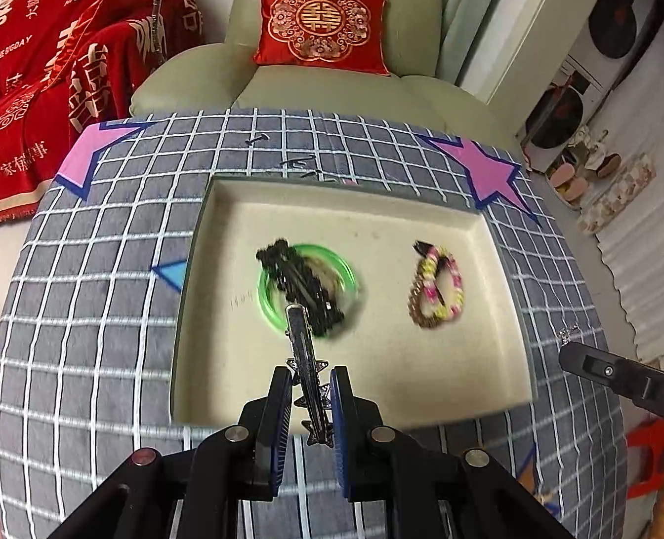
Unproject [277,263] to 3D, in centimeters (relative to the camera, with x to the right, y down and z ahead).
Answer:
(-4.2, -0.5, 23.0)

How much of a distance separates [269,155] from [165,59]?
2.224ft

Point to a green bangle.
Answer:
(348, 276)

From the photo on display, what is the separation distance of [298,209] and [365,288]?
0.10 metres

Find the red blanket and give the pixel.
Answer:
[12,84]

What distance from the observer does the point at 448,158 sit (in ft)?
1.39

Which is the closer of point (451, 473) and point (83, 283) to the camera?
point (451, 473)

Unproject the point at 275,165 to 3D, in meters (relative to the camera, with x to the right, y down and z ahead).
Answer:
(-0.062, -0.118, 0.324)

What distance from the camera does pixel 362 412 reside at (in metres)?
0.08

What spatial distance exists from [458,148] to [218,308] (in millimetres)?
448

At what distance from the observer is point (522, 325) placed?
249mm

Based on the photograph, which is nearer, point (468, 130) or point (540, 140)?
point (468, 130)

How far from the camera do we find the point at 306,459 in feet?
0.60

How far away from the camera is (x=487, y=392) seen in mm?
238

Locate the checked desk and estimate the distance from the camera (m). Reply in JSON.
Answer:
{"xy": [101, 335], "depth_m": 0.189}

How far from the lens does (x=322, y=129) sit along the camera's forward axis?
1.263 ft

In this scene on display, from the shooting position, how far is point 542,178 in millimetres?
1780

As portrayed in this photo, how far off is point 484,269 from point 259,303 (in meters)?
0.24

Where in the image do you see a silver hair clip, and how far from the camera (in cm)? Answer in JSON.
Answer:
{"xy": [304, 350], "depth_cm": 12.9}

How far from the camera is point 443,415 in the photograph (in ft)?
0.72
